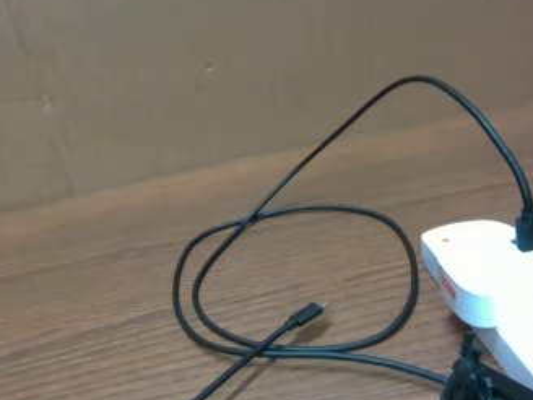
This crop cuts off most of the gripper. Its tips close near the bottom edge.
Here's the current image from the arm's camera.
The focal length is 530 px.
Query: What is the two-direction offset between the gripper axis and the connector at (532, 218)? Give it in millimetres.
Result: Right by 182 millimetres / down by 60 millimetres
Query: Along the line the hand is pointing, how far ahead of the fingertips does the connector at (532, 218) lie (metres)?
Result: 0.179 metres
